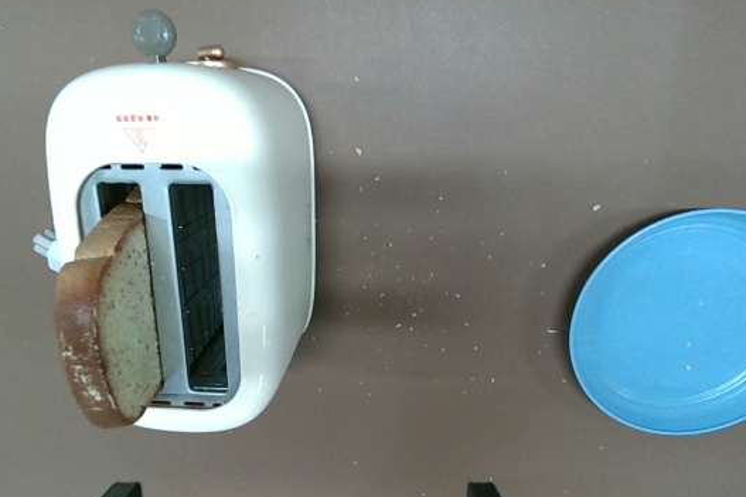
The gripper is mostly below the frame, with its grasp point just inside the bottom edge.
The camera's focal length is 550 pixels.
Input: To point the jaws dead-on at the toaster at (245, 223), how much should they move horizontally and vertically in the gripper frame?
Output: left: 42 mm, up: 85 mm
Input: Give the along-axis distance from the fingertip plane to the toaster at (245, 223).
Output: about 143 mm
